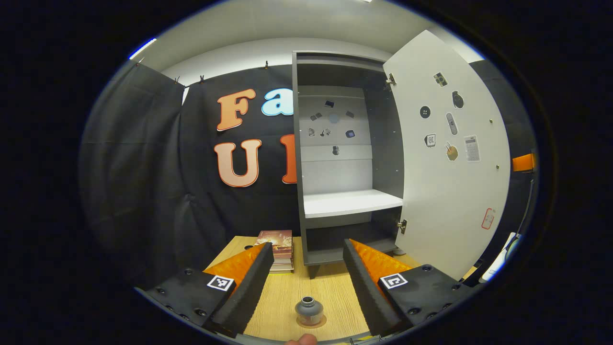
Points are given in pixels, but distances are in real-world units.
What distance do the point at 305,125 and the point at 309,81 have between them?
25.5 centimetres

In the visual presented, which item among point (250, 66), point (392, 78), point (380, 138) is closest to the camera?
point (392, 78)

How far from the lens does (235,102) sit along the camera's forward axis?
0.83 meters

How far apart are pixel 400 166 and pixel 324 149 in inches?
13.62

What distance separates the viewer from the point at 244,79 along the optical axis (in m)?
0.82

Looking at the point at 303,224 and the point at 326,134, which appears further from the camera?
the point at 326,134

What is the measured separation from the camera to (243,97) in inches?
32.86

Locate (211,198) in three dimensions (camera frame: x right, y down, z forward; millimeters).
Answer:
(-654, 178, 879)

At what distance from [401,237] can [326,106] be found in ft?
2.38

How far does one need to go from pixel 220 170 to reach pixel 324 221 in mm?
700

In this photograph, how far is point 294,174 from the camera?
870 mm

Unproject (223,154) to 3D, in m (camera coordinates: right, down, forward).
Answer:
(-0.526, -0.144, 0.840)

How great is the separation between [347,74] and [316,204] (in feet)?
1.97

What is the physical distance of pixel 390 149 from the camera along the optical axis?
0.55 m

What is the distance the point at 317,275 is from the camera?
496 millimetres

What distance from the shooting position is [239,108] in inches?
32.97

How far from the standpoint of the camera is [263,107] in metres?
0.85

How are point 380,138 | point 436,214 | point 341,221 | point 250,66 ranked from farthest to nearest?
point 250,66 > point 341,221 > point 380,138 > point 436,214

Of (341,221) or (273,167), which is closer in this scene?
(341,221)

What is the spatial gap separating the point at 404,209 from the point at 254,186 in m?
0.78

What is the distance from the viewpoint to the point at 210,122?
82.0cm

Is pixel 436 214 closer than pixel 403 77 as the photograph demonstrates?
Yes

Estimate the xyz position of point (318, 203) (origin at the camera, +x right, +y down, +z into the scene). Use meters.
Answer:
(0.031, 0.109, 0.522)
